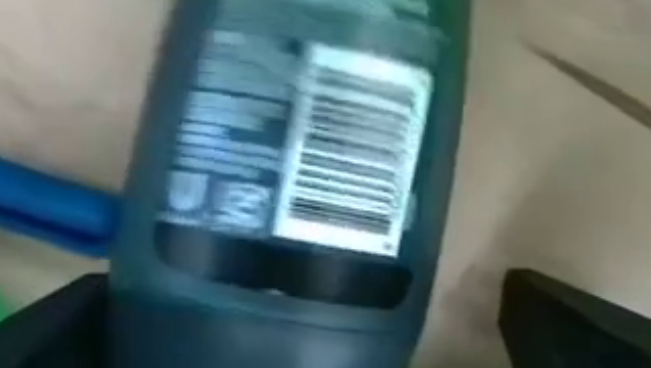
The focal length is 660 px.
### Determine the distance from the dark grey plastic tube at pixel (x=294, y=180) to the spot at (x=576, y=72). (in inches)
2.1

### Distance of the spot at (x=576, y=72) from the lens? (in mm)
103

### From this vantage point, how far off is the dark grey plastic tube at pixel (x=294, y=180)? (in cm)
7.4

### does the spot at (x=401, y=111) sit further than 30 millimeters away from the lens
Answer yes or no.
yes

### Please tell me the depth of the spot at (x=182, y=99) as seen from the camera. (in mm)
76

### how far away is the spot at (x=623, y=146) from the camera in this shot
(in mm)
106

